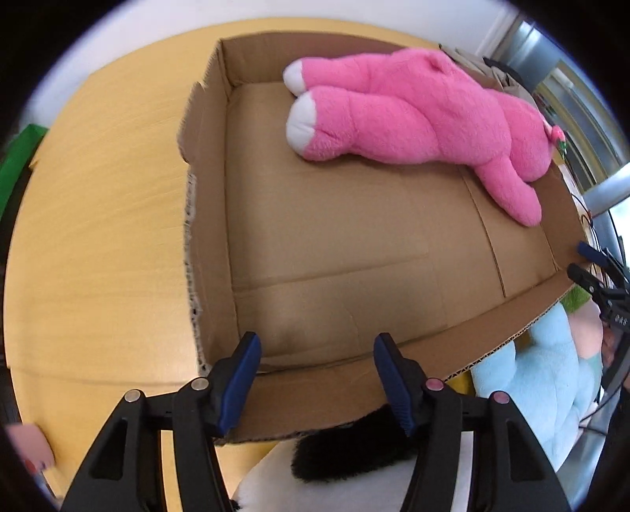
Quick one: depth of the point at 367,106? Close to 17.2 cm.
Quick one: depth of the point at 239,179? Close to 19.7 cm.
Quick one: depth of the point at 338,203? Close to 20.3 cm.
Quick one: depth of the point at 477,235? Close to 22.1 cm.
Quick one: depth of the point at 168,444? Close to 13.5 cm.
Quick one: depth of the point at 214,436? Close to 6.3 cm.
